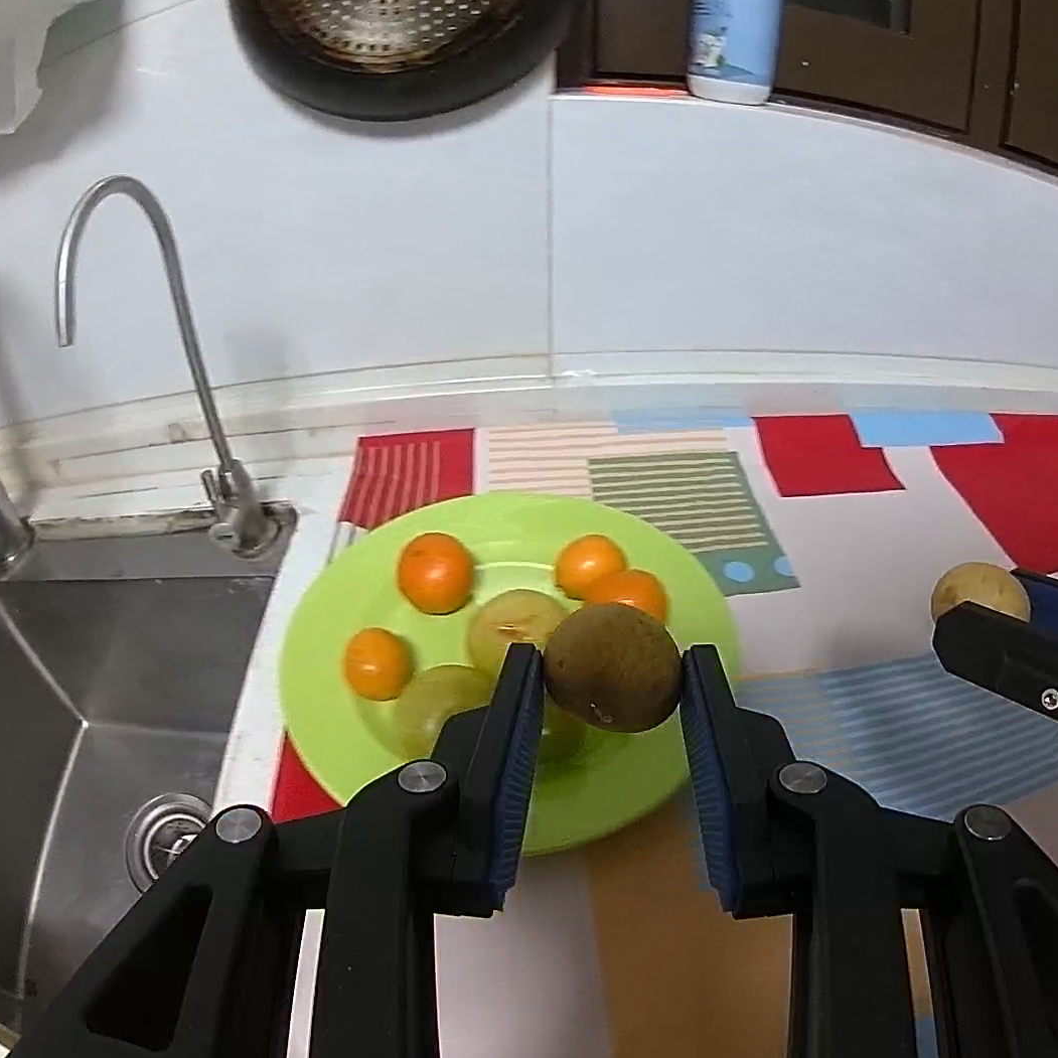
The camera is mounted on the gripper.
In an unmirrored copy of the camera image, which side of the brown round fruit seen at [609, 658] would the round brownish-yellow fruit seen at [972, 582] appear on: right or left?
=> right
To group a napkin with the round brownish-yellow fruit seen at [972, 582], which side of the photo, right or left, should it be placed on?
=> right
